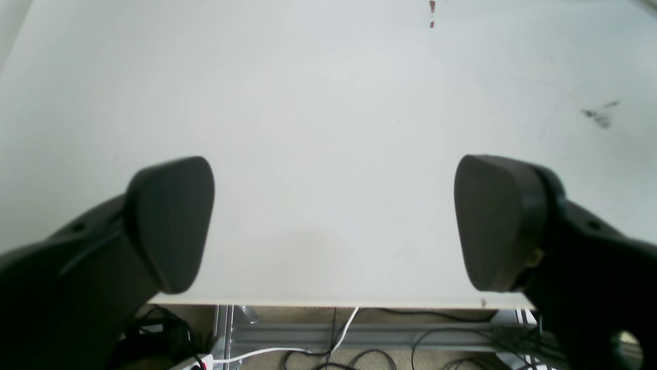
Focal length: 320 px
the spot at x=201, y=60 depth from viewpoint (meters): 0.27
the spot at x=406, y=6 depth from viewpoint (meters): 0.22
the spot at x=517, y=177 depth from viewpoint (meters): 0.07
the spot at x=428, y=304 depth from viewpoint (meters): 0.16
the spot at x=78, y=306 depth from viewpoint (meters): 0.06
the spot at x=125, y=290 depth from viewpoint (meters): 0.07
